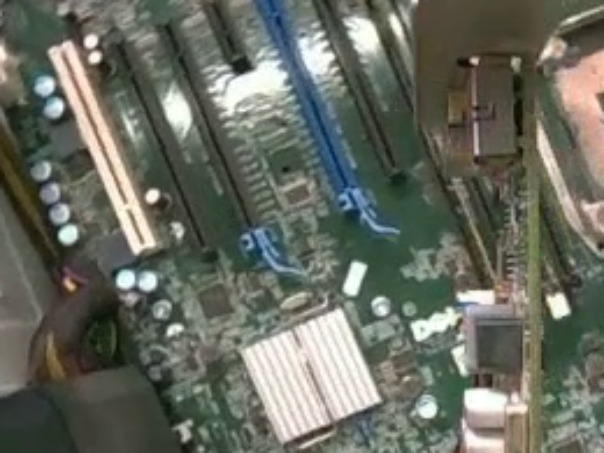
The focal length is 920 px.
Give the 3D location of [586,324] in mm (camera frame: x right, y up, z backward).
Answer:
(115, -39, -359)

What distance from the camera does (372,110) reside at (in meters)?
0.369

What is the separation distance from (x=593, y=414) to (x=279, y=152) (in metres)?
0.166

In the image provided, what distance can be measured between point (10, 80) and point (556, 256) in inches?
8.79

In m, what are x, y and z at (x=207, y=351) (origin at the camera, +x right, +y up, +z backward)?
(-0.037, -0.051, -0.373)

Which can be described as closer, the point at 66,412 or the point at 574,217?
the point at 66,412

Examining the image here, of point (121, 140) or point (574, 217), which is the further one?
point (121, 140)

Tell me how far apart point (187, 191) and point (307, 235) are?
0.164 ft

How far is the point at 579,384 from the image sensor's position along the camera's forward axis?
0.358m

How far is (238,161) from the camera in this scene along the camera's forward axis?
1.248 feet

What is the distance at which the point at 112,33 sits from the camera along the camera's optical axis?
1.282ft

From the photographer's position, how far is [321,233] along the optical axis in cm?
37.4

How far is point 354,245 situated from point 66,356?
4.77 inches

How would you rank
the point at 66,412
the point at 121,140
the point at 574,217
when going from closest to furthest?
the point at 66,412
the point at 574,217
the point at 121,140

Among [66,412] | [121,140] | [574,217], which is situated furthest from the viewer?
[121,140]

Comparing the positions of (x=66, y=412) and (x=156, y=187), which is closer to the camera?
(x=66, y=412)

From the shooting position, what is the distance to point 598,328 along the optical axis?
359 millimetres

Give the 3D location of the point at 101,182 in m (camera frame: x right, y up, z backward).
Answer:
(-0.079, 0.016, -0.387)

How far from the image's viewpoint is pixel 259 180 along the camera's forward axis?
37.9 cm

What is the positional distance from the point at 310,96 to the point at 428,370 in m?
0.118

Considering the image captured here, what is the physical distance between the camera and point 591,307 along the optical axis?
0.359 meters

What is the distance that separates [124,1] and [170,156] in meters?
0.065

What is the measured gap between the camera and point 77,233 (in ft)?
1.239
